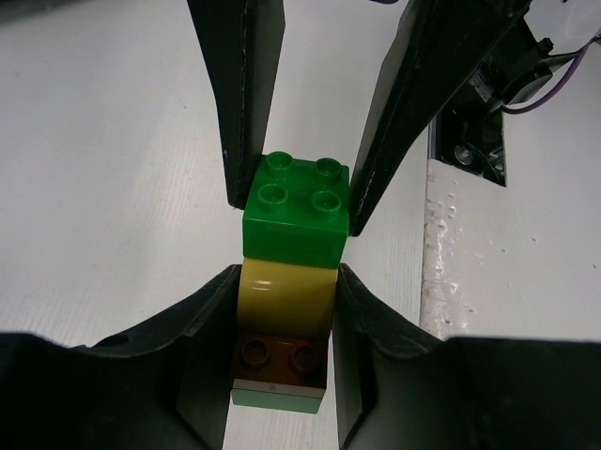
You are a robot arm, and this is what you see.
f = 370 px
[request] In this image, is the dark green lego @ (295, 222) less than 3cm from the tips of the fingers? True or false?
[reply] False.
